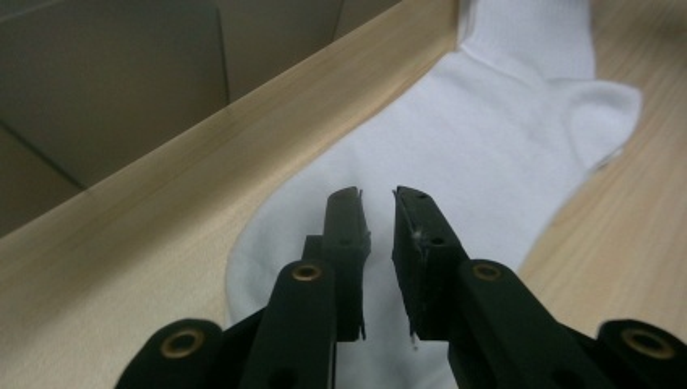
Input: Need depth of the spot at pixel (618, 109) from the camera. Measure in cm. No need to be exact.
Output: It's about 19cm away.
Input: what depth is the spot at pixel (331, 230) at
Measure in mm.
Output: It's about 83mm away.
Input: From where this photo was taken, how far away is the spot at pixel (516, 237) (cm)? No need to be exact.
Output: Maybe 15cm.
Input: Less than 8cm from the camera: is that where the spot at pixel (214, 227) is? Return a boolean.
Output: False
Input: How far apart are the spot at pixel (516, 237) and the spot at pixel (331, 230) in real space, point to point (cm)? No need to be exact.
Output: It comes to 10cm.
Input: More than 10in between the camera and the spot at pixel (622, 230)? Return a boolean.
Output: False
